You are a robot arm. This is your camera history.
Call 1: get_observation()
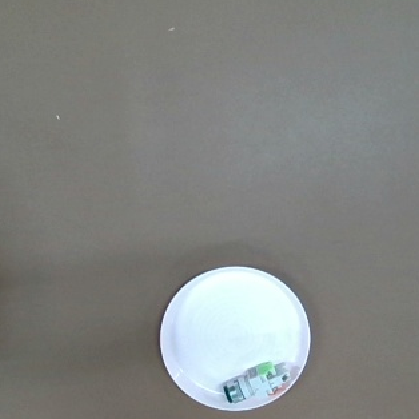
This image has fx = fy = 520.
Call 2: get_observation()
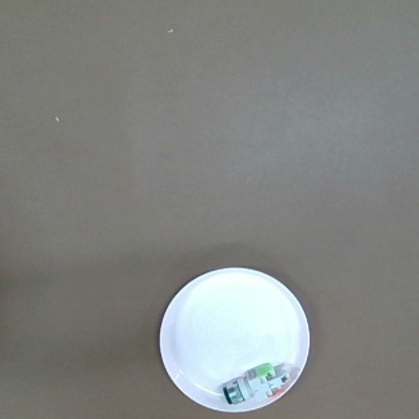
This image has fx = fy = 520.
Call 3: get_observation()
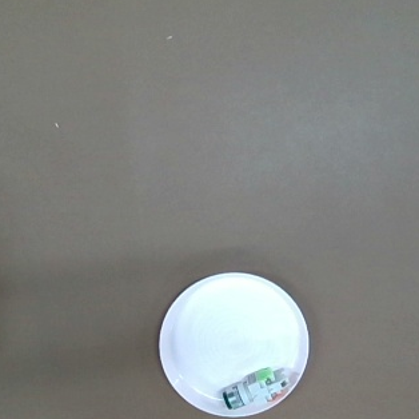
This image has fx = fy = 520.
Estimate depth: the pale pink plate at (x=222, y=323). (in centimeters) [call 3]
64.3 centimetres
